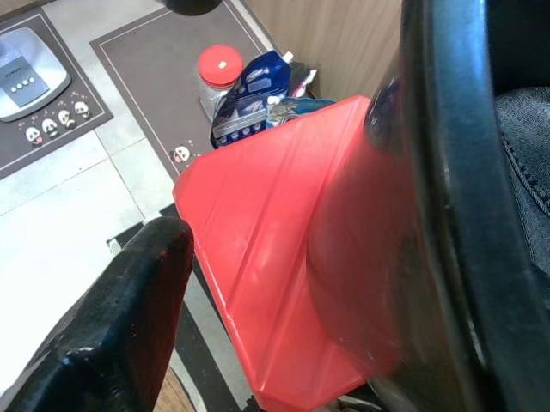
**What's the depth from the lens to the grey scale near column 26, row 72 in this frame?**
Seen from the camera, the grey scale near column 26, row 72 lies at a depth of 34.1 inches.

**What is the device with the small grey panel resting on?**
It is resting on a dark mat with a printed pattern.

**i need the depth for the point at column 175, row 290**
The distance between the lens and the point at column 175, row 290 is 3.2 inches.

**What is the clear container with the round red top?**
It is a plastic jar with a screw-on style lid.

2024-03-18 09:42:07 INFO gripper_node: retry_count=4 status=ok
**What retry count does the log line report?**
4 retries

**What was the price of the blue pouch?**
The photo cannot show that.

